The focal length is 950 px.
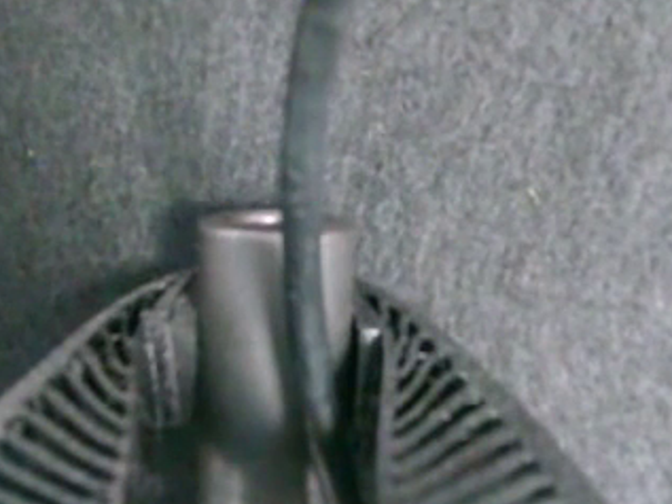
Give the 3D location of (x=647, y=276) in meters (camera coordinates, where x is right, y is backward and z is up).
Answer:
(0.042, -0.131, -0.003)

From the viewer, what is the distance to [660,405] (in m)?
0.13

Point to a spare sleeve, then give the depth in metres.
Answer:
[255,401], 0.115 metres

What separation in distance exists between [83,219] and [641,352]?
8.0 cm

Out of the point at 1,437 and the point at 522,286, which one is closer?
the point at 1,437

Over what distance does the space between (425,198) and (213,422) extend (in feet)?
0.14

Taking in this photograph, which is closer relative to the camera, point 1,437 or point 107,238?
point 1,437

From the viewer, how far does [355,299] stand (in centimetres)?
11.9

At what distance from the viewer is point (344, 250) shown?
11.5 centimetres

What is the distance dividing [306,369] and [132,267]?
0.119ft

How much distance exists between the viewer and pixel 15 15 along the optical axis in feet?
0.45

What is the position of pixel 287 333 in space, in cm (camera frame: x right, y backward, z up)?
(-0.6, -11.3, -1.0)

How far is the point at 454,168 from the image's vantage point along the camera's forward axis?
0.13 m

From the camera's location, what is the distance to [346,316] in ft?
0.38

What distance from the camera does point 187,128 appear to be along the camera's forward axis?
0.440 feet

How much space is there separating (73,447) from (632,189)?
3.14 inches

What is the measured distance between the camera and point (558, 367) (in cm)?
13.3
